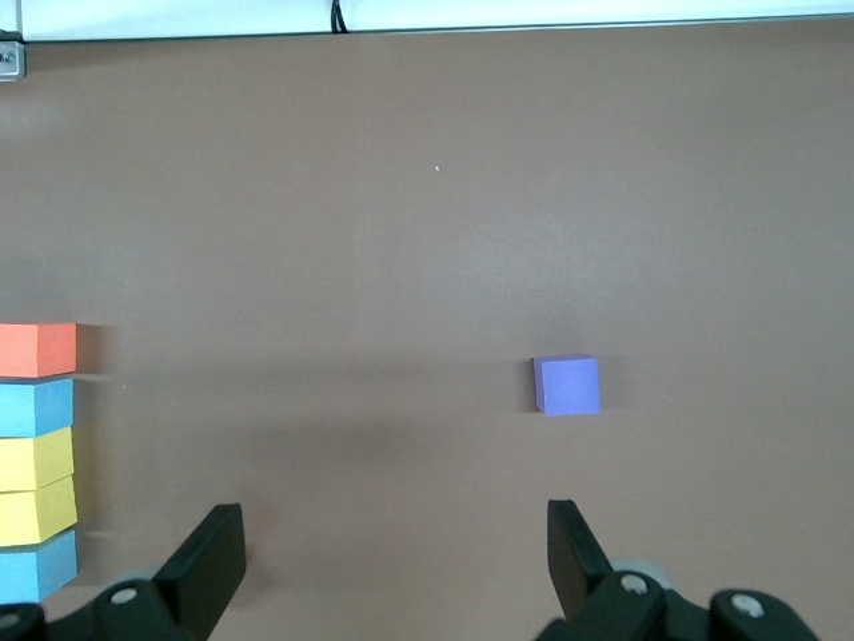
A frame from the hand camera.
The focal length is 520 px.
Query: Determine the physical width of the purple cube seen at (567, 379).
(A) 3.4 cm
(B) 6.4 cm
Result: B
Query: Checking: how far is the orange block seen at (40, 350) from my camera right now?
(A) 58.2 cm
(B) 91.4 cm
Result: A
Query: Tell me how far into the scene the yellow block seen at (40, 461) sits, measured from the camera.
(A) 86.4 cm
(B) 59.5 cm
Result: B
